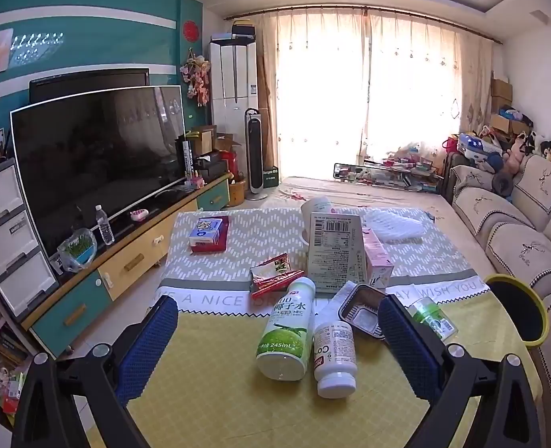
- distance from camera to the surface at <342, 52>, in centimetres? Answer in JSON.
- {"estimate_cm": 223.9}
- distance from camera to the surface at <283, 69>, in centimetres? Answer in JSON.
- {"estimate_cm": 252.3}
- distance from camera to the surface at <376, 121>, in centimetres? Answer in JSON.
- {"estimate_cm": 249.7}
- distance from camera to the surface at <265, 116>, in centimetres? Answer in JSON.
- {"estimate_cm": 272.6}
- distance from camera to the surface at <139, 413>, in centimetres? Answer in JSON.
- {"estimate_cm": 17.8}
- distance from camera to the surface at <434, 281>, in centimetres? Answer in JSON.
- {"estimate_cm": 36.6}
